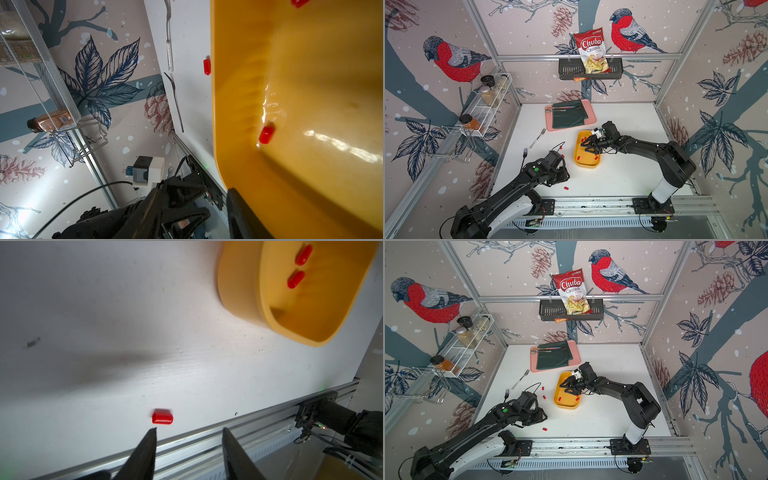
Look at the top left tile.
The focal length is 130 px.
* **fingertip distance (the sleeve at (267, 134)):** 0.11 m
